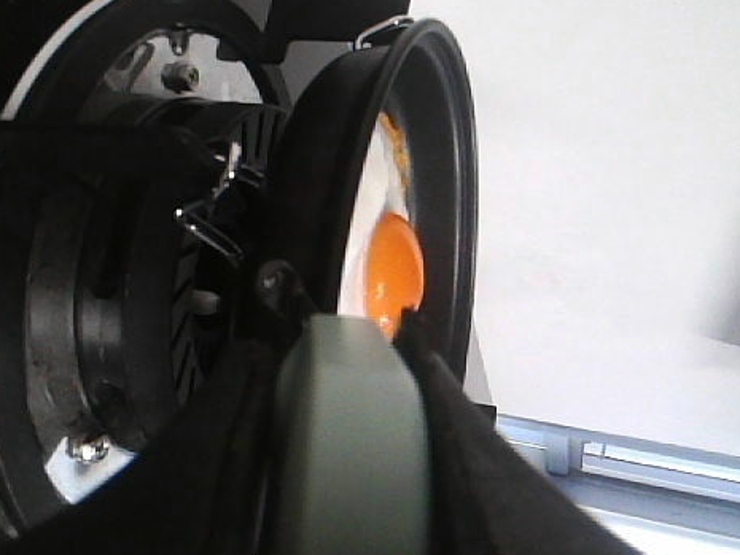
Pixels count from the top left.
estimated 3D distance, the spot at (602, 139) to the spot at (664, 255) ... 0.175 meters
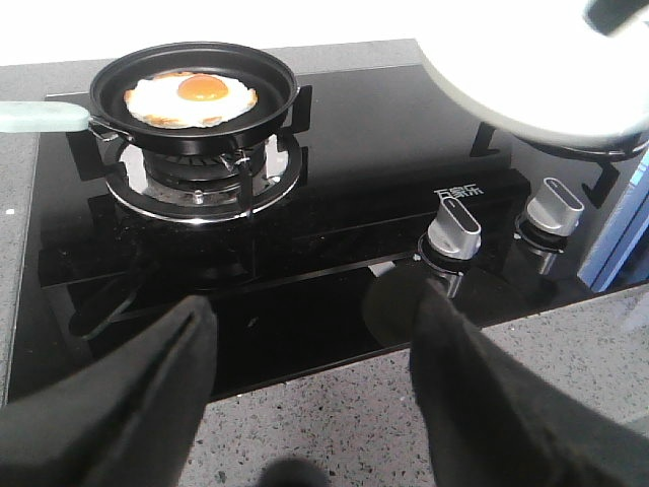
estimated 3D distance, the spot at (564, 440) to the spot at (591, 327) ... 0.332 meters
